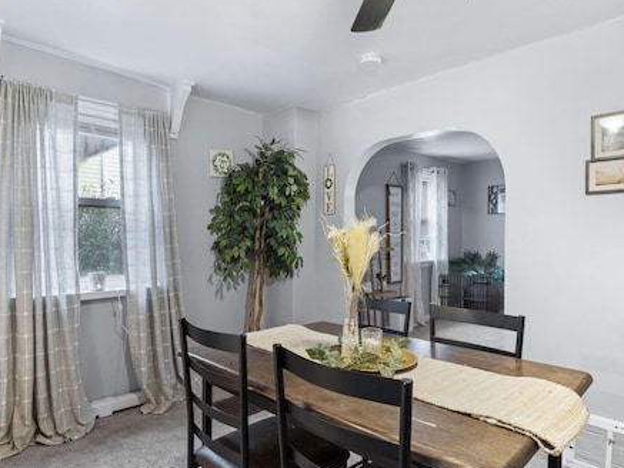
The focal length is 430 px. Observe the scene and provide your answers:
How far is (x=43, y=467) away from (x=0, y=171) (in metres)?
1.67

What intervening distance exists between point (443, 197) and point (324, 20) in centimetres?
433

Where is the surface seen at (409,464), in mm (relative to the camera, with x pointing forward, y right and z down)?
(1003, 226, 534)

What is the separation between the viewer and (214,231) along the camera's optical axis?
364 cm

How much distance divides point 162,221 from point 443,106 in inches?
86.3

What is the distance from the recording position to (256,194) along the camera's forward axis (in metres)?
3.53

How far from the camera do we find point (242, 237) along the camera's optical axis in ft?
11.7

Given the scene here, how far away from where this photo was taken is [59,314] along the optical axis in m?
2.79

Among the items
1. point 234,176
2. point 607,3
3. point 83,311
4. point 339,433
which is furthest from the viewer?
point 234,176

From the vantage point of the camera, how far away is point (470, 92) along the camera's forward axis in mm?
2841

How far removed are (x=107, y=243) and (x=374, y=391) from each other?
271cm

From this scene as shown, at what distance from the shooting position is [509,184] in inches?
105

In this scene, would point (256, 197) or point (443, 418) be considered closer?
point (443, 418)

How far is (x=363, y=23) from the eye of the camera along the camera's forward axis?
5.68 feet

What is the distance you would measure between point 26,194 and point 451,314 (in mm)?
2531

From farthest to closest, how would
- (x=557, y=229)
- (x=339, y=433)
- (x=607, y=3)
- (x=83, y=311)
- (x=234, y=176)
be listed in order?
(x=234, y=176), (x=83, y=311), (x=557, y=229), (x=607, y=3), (x=339, y=433)

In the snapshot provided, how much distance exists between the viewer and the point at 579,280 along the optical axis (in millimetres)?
2373

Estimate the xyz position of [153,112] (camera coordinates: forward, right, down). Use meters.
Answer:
(3.27, -1.18, -0.91)

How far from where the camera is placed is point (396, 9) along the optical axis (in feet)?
7.13

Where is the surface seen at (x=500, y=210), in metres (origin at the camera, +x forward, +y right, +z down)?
(6.64, 2.94, -0.37)

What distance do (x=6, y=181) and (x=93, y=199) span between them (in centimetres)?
57

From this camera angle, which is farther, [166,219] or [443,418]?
[166,219]

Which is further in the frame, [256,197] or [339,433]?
[256,197]
